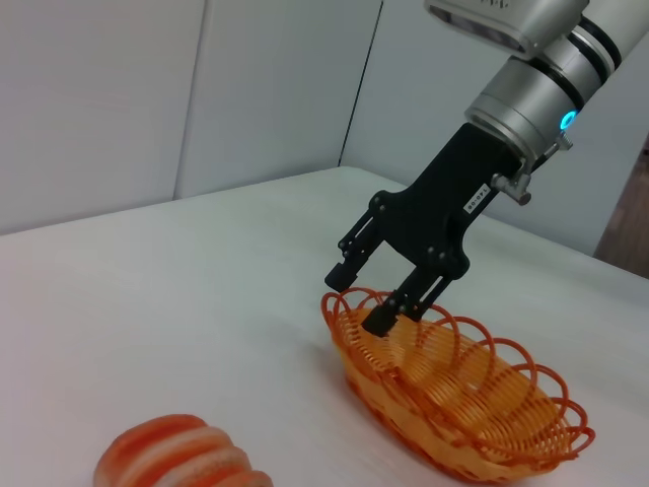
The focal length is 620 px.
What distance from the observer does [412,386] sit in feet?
1.278

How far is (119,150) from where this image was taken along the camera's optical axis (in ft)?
1.751

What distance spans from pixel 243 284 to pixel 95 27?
0.222 m

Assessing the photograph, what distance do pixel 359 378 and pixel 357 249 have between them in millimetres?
81

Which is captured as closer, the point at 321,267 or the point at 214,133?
the point at 321,267

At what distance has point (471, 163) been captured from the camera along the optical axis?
35.3 cm

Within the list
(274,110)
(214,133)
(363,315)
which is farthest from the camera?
(274,110)

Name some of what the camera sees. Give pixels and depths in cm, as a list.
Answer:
- bread (183, 457): 24.9 cm
- basket (456, 406): 39.3 cm

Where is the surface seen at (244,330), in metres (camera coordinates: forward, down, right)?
(0.428, 0.058, -0.050)

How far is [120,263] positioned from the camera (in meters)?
0.471

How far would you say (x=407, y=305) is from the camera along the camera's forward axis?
1.237 ft

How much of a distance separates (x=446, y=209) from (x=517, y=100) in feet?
0.234

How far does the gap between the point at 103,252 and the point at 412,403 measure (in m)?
0.272

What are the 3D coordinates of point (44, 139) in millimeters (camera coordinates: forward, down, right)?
(463, -80, -203)

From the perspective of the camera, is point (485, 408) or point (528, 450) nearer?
point (528, 450)

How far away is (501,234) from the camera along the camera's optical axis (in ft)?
2.649

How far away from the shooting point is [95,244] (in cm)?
49.1

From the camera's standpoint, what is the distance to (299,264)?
555 mm
